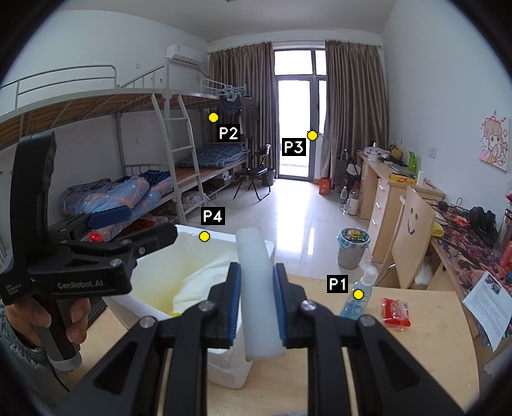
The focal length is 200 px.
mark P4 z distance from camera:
29 cm.
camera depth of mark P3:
322 cm.
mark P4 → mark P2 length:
392 cm.
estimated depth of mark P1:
27 cm.
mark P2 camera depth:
353 cm.
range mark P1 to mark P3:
347 cm.
